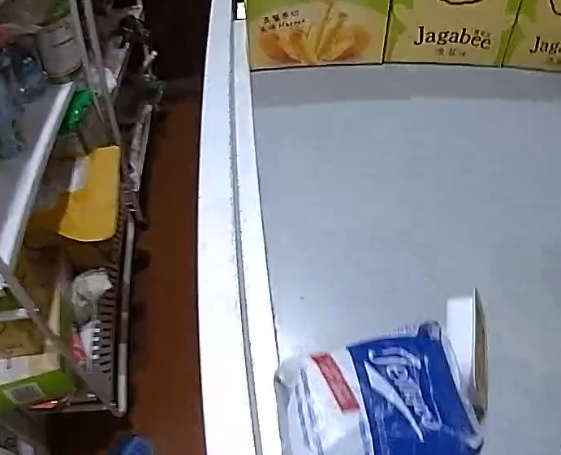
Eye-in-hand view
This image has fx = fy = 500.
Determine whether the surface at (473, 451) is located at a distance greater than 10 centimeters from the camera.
Yep.
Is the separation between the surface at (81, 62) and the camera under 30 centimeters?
Nope.
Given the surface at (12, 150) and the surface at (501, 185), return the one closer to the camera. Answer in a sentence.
The nearer to the camera, of the surface at (12, 150) and the surface at (501, 185), is the surface at (501, 185).
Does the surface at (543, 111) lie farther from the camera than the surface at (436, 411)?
Yep.
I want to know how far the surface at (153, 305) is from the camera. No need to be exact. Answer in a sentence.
The surface at (153, 305) has a depth from the camera of 107 centimeters.
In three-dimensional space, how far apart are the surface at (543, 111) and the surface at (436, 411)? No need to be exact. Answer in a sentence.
The straight-line distance between the surface at (543, 111) and the surface at (436, 411) is 27 centimeters.
